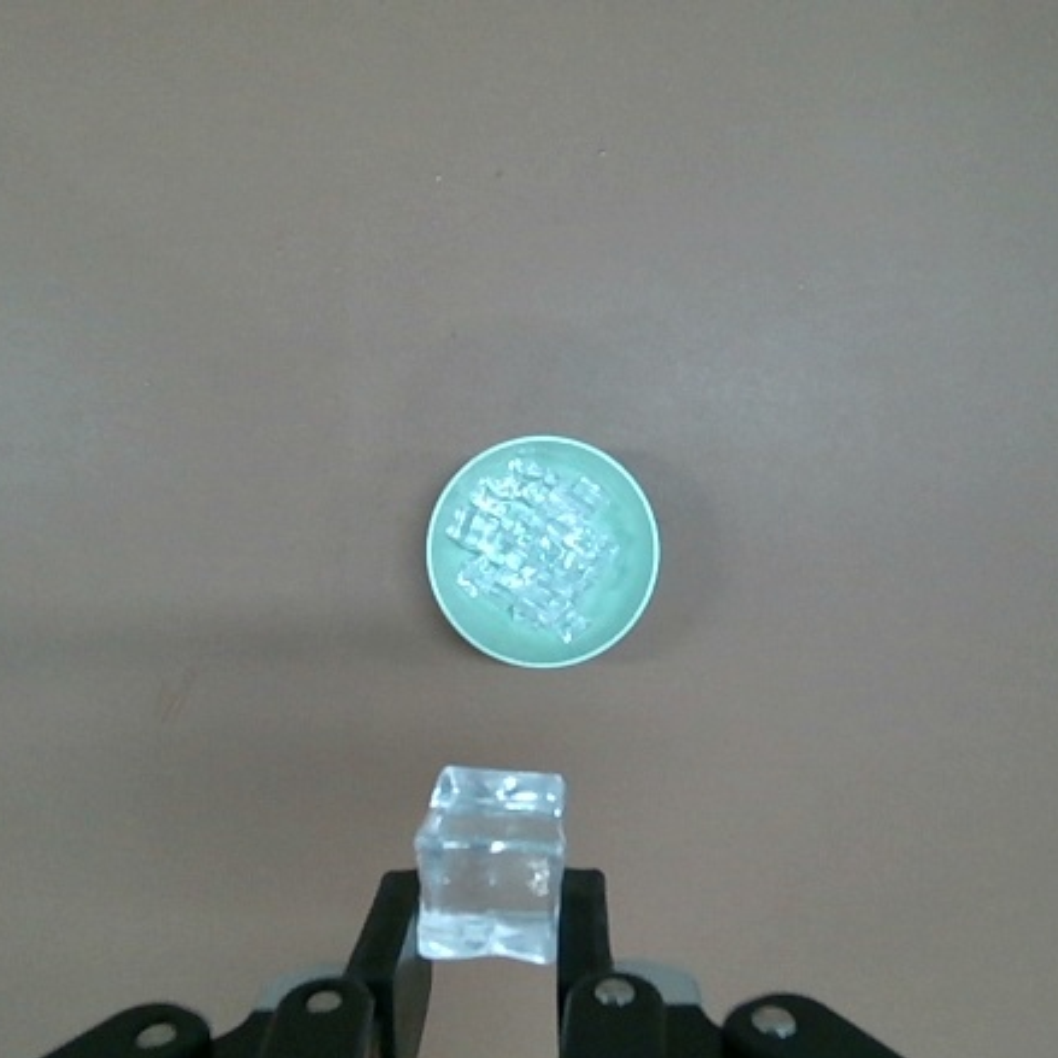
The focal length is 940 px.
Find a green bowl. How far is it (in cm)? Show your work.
Pixel: (620, 596)
Endpoints: (427, 551), (659, 551)
Size in pixels = 659 - 427 = 232 px
True size ≈ 13.6 cm
Distance from the camera = focal length · true size / size in pixels = 940 · 13.6 / 232 = 55.1 cm
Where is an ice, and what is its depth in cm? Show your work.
Pixel: (490, 844)
Endpoints: (417, 861), (563, 867)
Size in pixels = √((563 - 417)² + (867 - 861)²) = 146 px
True size ≈ 2.4 cm
Distance from the camera = focal length · true size / size in pixels = 940 · 2.4 / 146 = 15.5 cm
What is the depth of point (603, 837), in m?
0.611
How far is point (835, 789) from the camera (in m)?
0.605
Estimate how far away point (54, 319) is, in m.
0.579
